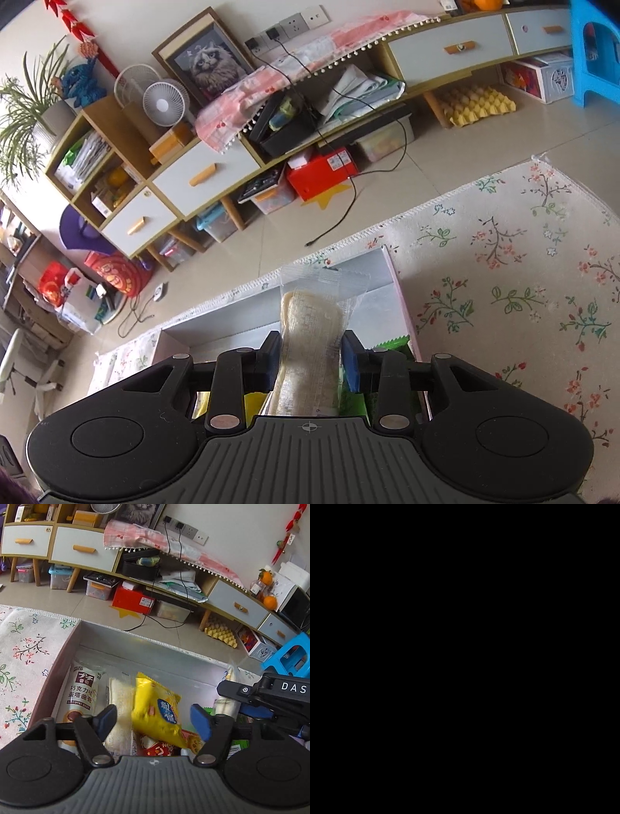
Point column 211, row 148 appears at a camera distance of 85.3 centimeters.
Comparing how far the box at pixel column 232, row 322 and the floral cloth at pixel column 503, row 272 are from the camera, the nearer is the floral cloth.
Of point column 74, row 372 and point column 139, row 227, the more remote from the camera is point column 74, row 372.
